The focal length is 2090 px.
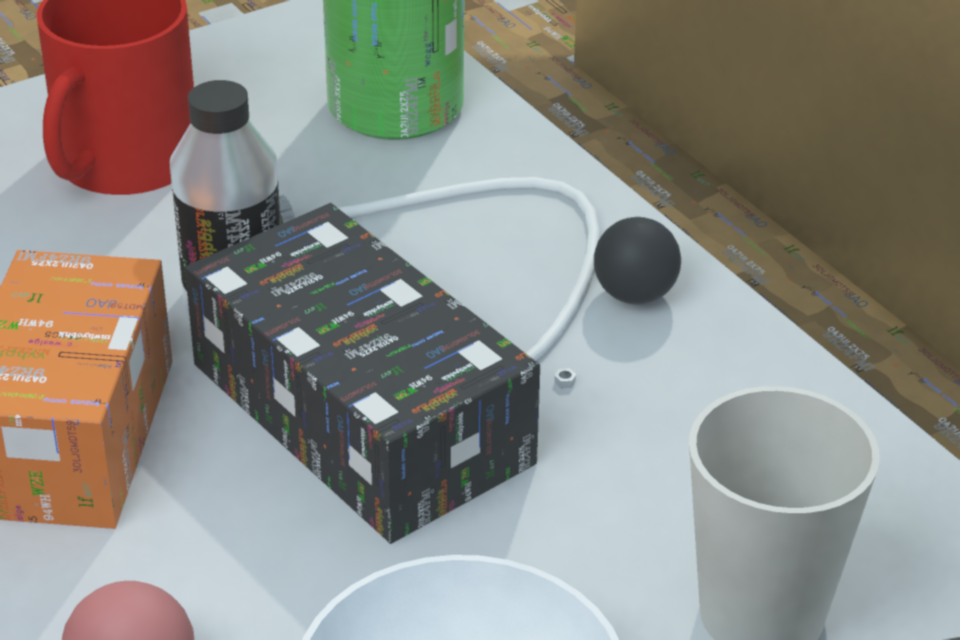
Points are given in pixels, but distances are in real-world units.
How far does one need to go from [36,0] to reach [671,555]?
195.5cm

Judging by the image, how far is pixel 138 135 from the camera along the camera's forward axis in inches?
46.38

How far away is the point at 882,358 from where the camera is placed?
7.124 ft

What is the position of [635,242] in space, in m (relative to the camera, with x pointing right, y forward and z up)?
(0.081, 1.094, 0.041)

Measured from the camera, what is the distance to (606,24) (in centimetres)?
251.8

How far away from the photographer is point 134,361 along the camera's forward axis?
999 mm

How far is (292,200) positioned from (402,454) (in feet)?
0.948

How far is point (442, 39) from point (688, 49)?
1.212m

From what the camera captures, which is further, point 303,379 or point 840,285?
point 840,285

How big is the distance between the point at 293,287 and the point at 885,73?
3.953 ft

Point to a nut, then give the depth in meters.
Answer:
(567, 375), 1.074 meters

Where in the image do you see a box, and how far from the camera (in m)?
[364,369], 0.979 m

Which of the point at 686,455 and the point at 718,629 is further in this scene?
the point at 686,455

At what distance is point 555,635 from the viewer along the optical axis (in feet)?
2.947

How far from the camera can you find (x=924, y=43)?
2.033 m

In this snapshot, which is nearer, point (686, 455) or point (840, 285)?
point (686, 455)

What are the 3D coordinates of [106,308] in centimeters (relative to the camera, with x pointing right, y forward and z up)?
(-18.0, 100.9, 0.6)

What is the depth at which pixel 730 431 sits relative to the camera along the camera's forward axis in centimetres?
91.8

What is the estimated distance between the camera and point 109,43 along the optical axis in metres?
1.229
